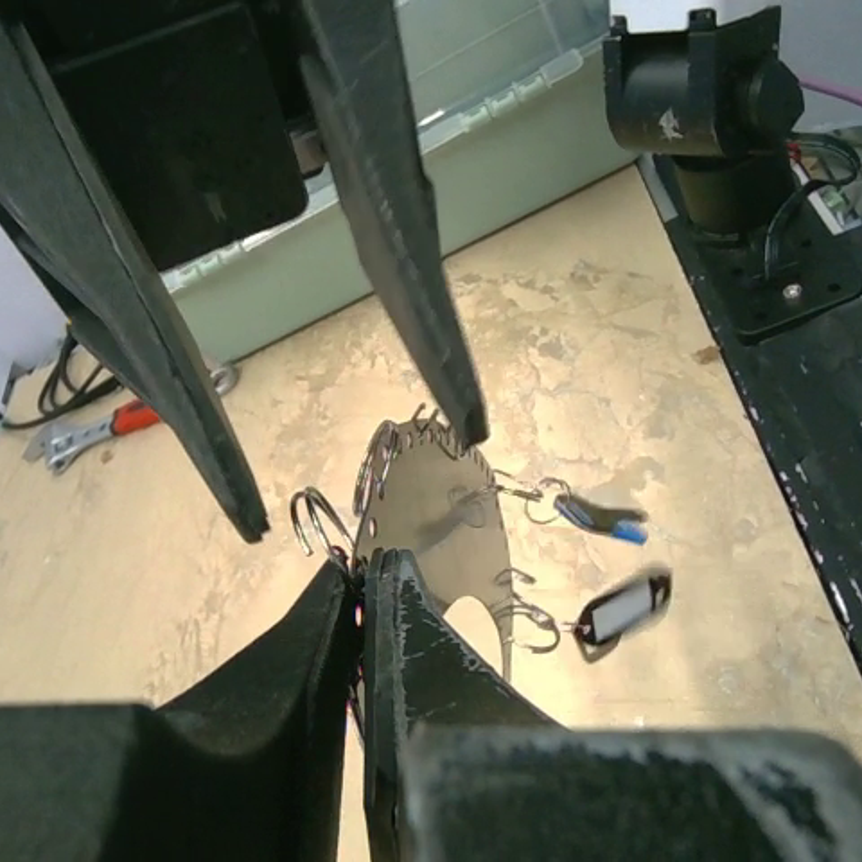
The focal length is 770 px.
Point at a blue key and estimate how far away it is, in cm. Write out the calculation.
Position in the image: (602, 521)
Endpoints: (554, 505), (642, 528)
Size in the image = √((642 - 554)² + (528 - 505)²) = 91 px
Real size ≈ 5.2 cm
Depth = focal length · real size / size in the image = 770 · 5.2 / 91 = 44.0 cm
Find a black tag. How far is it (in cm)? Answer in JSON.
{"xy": [620, 611], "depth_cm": 39.0}
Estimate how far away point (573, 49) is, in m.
0.50
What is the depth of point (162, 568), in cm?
58.2
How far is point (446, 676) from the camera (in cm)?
8.7
